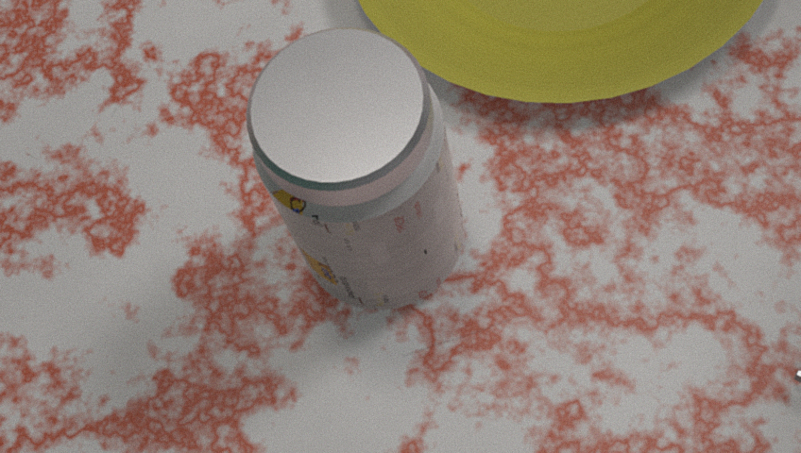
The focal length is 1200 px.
Report the depth value at the jar at column 358, row 165. In millimetres, please. Answer in JSON.
Answer: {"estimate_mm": 360}
Along the viewing direction, how far away is pixel column 262, row 236? In millimetres, please. Answer in JSON.
Answer: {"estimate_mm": 475}
Given pixel column 690, row 58 and pixel column 448, row 154, return the one farther from the camera. Answer in JSON.
Answer: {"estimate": "pixel column 690, row 58"}
How much is the distance from pixel column 251, row 122 to the jar at column 358, row 165? In millimetres, please. Answer in JSON.
Answer: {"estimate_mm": 38}
Range to pixel column 305, row 88? In millimetres, please. Answer in JSON.
Answer: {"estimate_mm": 374}
